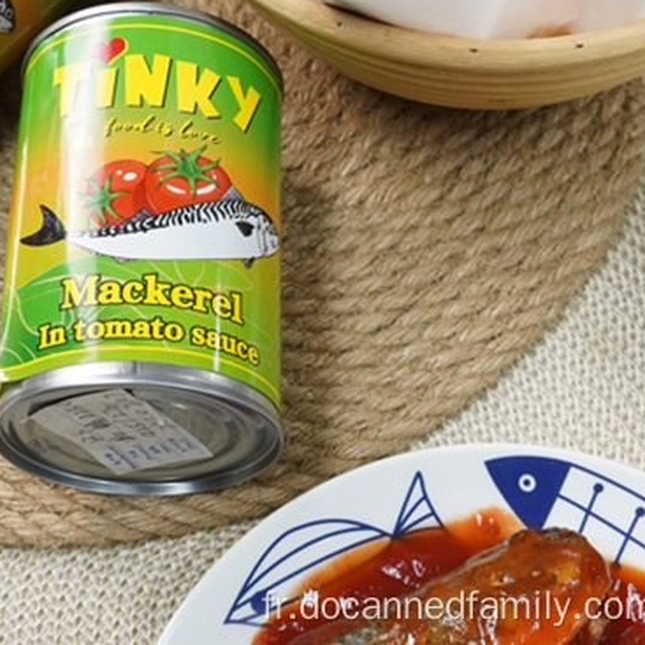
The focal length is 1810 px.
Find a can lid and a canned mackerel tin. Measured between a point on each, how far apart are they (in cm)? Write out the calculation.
Can lid: pixel (137, 429), depth ≈ 48.3 cm
Canned mackerel tin: pixel (144, 257), depth ≈ 46.5 cm
Gap in the image plane ≈ 4.7 cm
Depth gap = 48.3 − 46.5 = 1.8 cm
Straight-line distance = √(gap in the image plane² + depth gap²) = √(4.7² + 1.8²) = 5.0 cm
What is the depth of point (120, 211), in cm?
46.9
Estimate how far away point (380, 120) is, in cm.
55.9
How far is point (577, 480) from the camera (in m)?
0.495
